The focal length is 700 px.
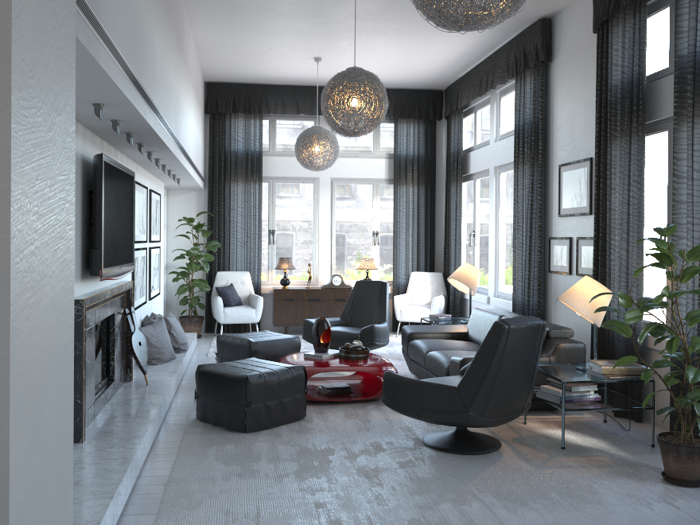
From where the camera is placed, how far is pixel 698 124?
4.29m

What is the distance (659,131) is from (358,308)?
3.49 metres

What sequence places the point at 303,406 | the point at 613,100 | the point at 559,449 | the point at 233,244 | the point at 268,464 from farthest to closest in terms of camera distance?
the point at 233,244 > the point at 613,100 > the point at 303,406 > the point at 559,449 > the point at 268,464

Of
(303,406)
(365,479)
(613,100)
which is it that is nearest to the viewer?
(365,479)

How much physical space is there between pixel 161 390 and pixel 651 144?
3906 millimetres

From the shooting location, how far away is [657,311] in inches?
196

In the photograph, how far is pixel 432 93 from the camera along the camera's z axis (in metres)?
9.54

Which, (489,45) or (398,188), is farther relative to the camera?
(398,188)

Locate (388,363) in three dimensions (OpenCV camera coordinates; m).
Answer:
(0.30, 0.79, 5.56)

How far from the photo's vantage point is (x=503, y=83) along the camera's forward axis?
739 cm

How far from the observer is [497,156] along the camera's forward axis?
25.9 ft

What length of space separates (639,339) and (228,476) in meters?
2.27

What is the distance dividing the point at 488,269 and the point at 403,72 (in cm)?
261

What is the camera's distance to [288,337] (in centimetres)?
634

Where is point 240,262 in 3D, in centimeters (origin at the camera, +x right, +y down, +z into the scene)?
(-144, 0, 925)

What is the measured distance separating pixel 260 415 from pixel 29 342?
3.82m

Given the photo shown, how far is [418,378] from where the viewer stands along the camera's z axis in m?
6.17

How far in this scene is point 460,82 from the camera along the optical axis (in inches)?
345

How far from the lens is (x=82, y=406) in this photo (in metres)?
3.73

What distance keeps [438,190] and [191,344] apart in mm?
4219

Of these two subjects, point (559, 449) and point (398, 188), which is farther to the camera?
point (398, 188)

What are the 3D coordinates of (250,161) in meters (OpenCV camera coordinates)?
(-1.32, -1.33, 9.23)

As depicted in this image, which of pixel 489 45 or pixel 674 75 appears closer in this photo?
pixel 674 75
